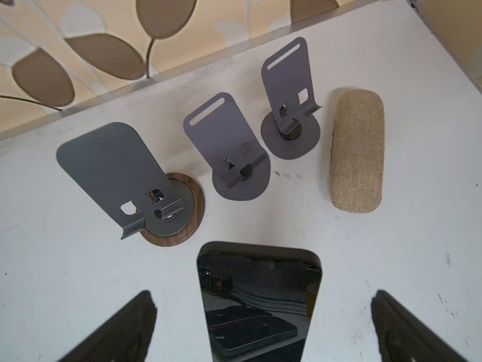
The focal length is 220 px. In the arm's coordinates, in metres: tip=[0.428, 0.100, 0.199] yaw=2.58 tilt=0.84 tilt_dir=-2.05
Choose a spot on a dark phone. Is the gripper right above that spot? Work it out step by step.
Dark phone: pixel (241, 336)
Where the gripper would land: (267, 295)
Offset right in the image: about -0.022 m
Offset up in the image: about -0.029 m
Image right, in the arm's axes = (cos(yaw), sin(yaw)) = (cos(2.58), sin(2.58)) = (-0.846, 0.533)
Image up, in the arm's axes = (-sin(yaw), cos(yaw)) = (-0.533, -0.846)
Move = offset right * image right + offset up * image up = -0.022 * (-0.846, 0.533) + (-0.029) * (-0.533, -0.846) = (0.034, 0.013) m
Target = tip + move = (0.428, 0.100) + (0.034, 0.013) = (0.462, 0.113) m
Distance to move = sqrt(0.034^2 + 0.013^2) = 0.036 m
Lined up (within 0.02 m)? 0.036 >= 0.02, so no
